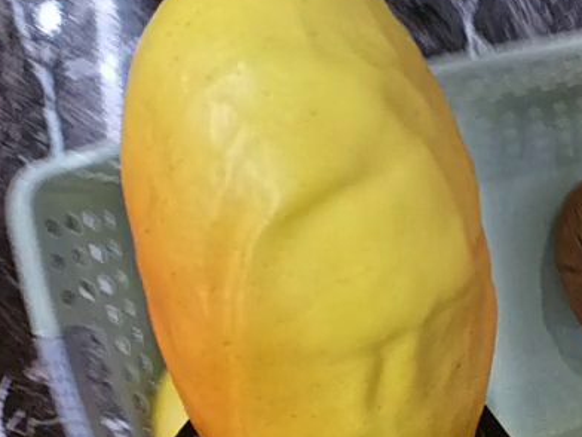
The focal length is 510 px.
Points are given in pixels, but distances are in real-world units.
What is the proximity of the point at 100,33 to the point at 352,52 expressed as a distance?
0.246 m

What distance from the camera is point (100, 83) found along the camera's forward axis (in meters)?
0.260

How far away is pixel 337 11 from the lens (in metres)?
0.059

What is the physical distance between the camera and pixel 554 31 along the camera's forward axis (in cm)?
23.4

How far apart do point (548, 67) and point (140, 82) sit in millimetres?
173

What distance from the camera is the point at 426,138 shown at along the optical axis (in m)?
0.059

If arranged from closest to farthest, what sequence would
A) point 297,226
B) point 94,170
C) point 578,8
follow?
1. point 297,226
2. point 94,170
3. point 578,8

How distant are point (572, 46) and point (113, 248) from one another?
21.7 centimetres

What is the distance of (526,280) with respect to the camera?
241 millimetres

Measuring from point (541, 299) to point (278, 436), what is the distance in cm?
22.4

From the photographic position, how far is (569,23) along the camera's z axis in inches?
9.18

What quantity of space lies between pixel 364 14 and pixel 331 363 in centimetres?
4.3

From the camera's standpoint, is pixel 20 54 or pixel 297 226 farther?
pixel 20 54

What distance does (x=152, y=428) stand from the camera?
220 millimetres

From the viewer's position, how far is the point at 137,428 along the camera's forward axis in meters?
0.215

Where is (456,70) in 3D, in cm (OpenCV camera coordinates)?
(5.6, -5.0, 16.2)

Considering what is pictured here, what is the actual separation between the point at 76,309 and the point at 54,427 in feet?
0.437

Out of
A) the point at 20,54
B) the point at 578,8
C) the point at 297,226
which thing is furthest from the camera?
the point at 20,54

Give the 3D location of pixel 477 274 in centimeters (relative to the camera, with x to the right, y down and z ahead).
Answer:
(2.4, 0.8, 6.3)

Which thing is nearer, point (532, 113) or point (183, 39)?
point (183, 39)

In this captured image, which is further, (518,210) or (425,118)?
(518,210)

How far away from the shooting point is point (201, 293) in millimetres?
57

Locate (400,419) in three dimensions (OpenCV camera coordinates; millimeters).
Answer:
(13, 26, 61)
